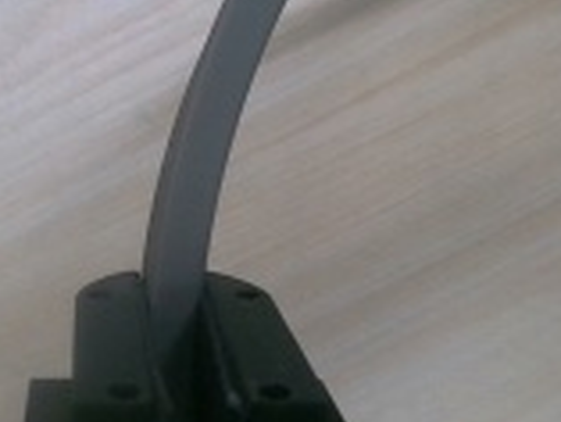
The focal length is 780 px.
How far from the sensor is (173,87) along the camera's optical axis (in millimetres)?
190

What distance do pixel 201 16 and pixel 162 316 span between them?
105mm

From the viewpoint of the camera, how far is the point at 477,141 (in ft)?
0.722

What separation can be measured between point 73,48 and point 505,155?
0.116m

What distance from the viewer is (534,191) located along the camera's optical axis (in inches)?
8.89

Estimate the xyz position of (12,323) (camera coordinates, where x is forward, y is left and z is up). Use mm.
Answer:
(173, 63, -26)

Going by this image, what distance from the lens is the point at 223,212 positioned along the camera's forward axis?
19.4cm

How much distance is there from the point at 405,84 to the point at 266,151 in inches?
1.61

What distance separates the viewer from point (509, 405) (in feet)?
0.728

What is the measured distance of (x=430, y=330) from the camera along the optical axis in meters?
0.214

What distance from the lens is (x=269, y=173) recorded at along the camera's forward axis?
0.651ft

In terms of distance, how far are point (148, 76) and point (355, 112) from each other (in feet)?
0.176

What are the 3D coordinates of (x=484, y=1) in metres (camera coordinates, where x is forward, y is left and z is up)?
(0.222, -0.049, 0.053)

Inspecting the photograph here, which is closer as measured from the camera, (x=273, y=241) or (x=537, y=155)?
(x=273, y=241)

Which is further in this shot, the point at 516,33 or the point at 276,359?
the point at 516,33

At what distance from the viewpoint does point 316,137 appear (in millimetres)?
203

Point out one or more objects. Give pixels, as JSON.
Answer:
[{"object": "ring", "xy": [194, 184]}]

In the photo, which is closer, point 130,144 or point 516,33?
point 130,144
